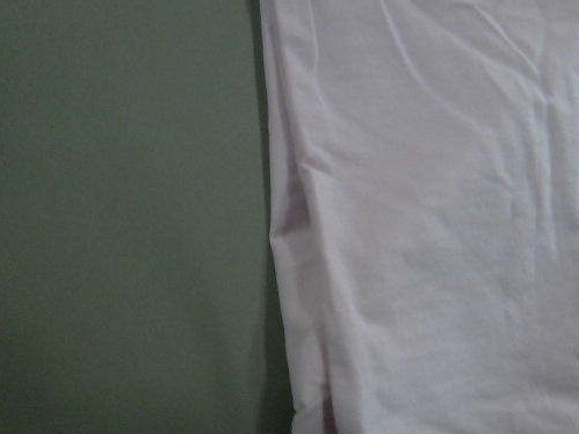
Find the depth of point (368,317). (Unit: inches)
7.1 in or so.
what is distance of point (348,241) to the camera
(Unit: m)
Roughly 0.189 m.
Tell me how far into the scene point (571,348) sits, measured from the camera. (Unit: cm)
Estimated at 19.3 cm.
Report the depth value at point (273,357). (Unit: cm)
It's 17.8 cm away.
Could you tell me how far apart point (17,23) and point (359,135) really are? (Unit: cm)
Somewhere around 12.8 cm.
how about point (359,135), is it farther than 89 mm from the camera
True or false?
True.
